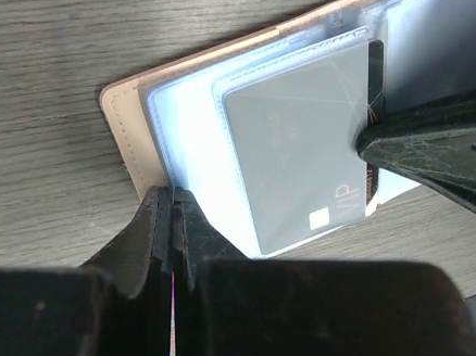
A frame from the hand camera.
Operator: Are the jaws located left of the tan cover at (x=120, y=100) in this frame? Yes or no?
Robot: no
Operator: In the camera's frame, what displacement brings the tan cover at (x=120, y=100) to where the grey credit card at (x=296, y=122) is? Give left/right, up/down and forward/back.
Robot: right: 0.059 meters; down: 0.005 meters; forward: 0.021 meters
